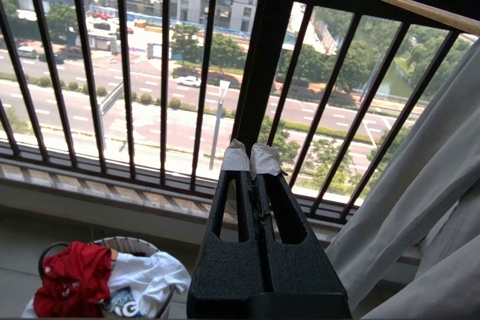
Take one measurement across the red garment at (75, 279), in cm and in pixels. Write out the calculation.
Real size: about 17.9 cm
Edges: (42, 279), (108, 279)
Size in the image = 108 - 42 = 66 px
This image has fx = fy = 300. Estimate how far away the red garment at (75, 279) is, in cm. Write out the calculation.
Distance from the camera = focal length * real size / size in the image = 300 * 17.9 / 66 = 81.4 cm
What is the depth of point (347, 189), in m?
1.158
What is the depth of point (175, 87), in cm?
96.3
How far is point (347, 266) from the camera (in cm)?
71.4
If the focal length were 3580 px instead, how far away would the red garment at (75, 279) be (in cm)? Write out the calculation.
Distance from the camera = focal length * real size / size in the image = 3580 * 17.9 / 66 = 970.9 cm
